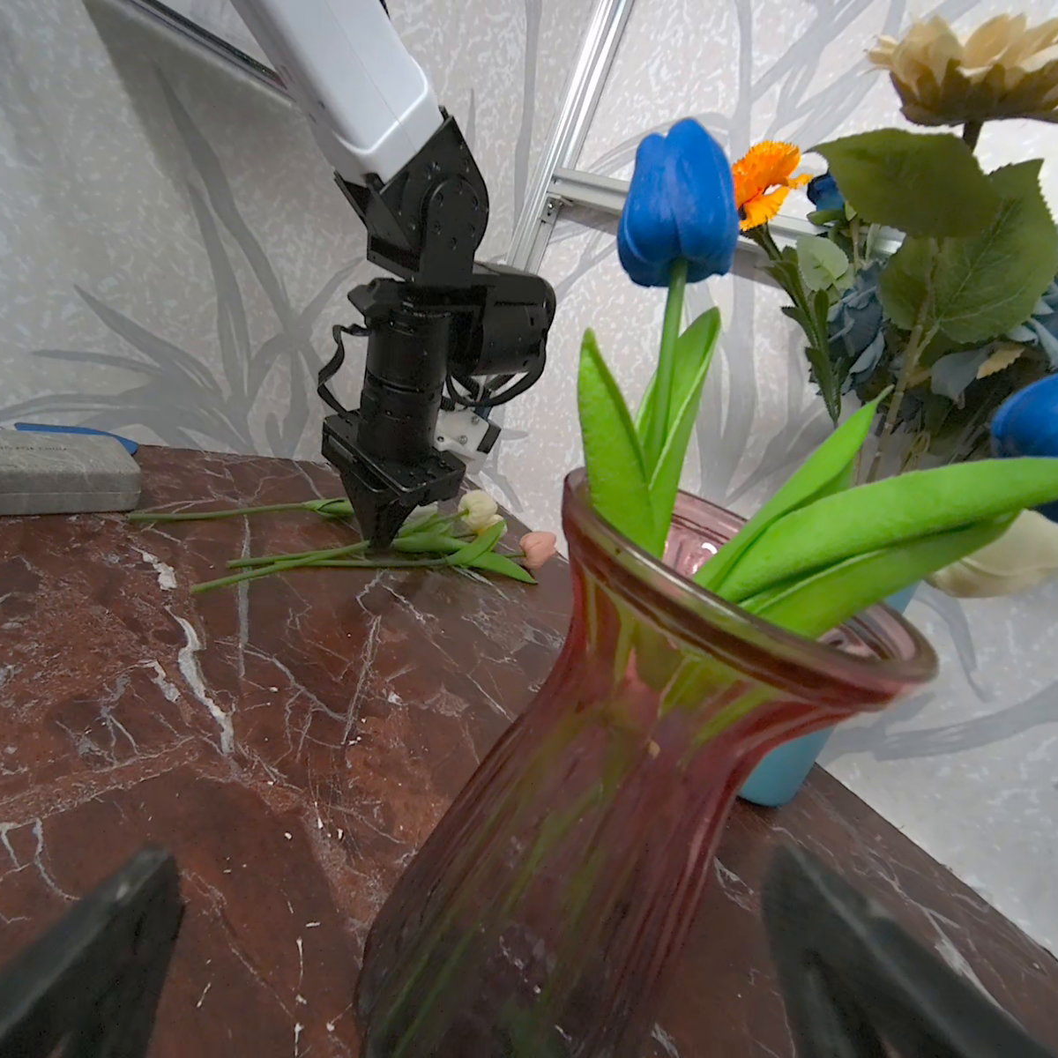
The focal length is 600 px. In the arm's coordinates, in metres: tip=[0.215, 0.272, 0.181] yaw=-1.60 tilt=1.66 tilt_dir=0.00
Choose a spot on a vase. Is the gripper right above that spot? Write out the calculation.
Vase: at (530, 927)
Where the gripper would land: below the picture
Gap right in the picture ≈ 0.047 m
Gap up in the picture ≈ 0.051 m
Picture right, in the arm's axes = (cos(yaw), sin(yaw)) = (cos(-1.60), sin(-1.60)) = (-0.029, -1.000)
Picture up, in the arm's axes = (-sin(yaw), cos(yaw)) = (1.000, -0.029)
Move = gap right * picture right + gap up * picture up = 0.047 * (-0.029, -1.000) + 0.051 * (1.000, -0.029) = (0.050, -0.048) m
New position = tip + move = (0.215, 0.272) + (0.050, -0.048) = (0.265, 0.224) m
Distance to move = sqrt(0.050^2 + (-0.048)^2) = 0.069 m
Lined up (within 0.02 m)? 0.069 >= 0.02, so no
